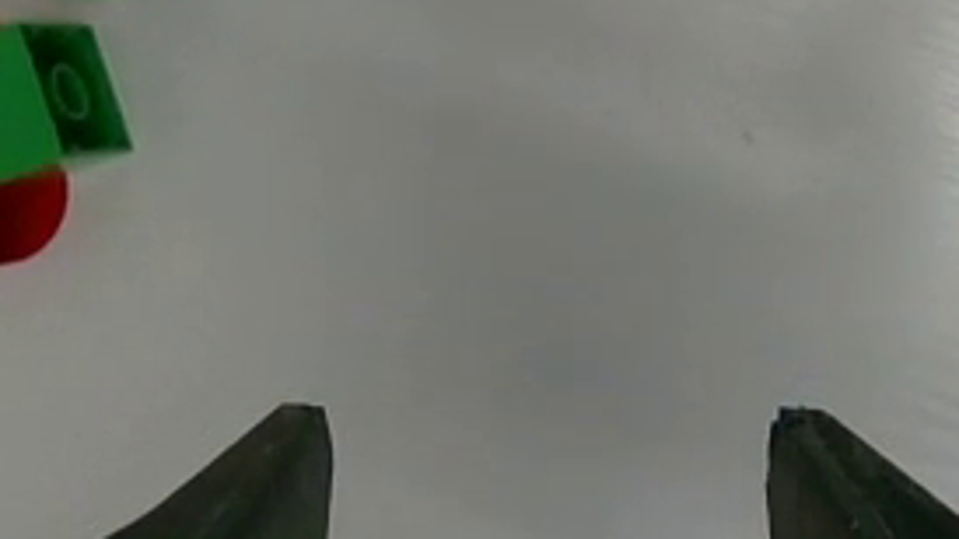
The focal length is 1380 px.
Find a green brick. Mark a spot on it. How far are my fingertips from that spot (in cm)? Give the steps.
Where the fingertips would meet: at (545, 438), depth ≈ 14.9 cm
Green brick: at (29, 78), depth ≈ 29.5 cm
Ahead = object depth - fingertip depth = 29.5 - 14.9 = 14.6 cm
Right of the fingertips ≈ -11.4 cm
Down from the fingertips ≈ -5.6 cm
Distance = sqrt(ahead^2 + right^2 + down^2) = sqrt(14.6^2 + (-11.4)^2 + (-5.6)^2) = 19.4 cm
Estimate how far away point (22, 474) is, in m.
0.341
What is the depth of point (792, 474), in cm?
13.2
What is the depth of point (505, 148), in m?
0.307
